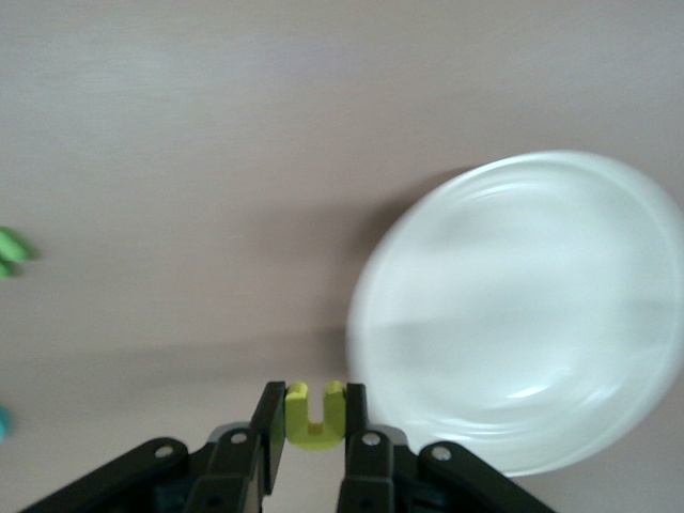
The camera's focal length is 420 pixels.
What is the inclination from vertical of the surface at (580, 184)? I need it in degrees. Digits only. 54
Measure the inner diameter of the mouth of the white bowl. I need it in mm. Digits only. 185
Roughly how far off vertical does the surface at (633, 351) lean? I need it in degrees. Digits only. 59
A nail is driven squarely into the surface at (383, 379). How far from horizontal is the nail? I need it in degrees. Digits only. 56
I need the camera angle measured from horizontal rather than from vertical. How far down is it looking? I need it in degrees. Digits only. 75
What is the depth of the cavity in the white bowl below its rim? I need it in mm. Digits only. 20
